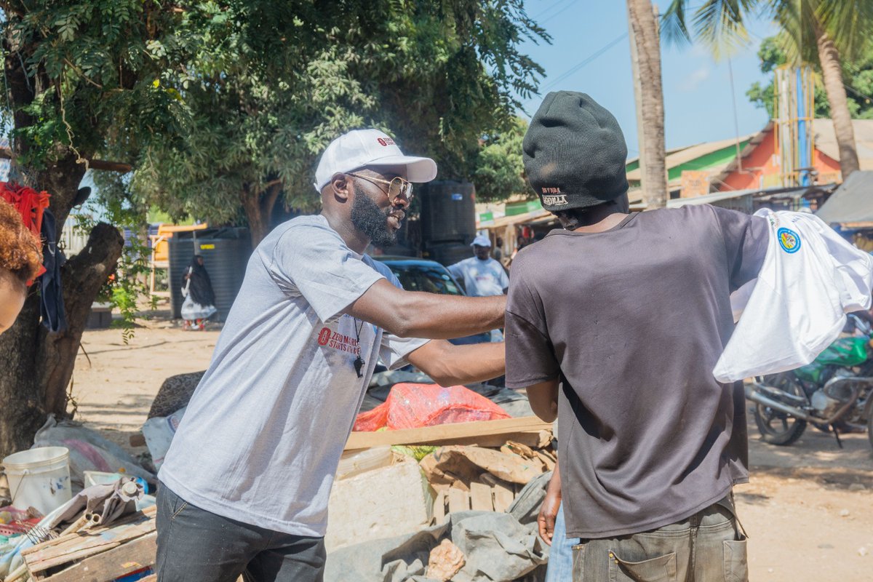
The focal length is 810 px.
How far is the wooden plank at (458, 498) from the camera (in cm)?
499.6
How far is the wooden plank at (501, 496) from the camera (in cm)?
497.3
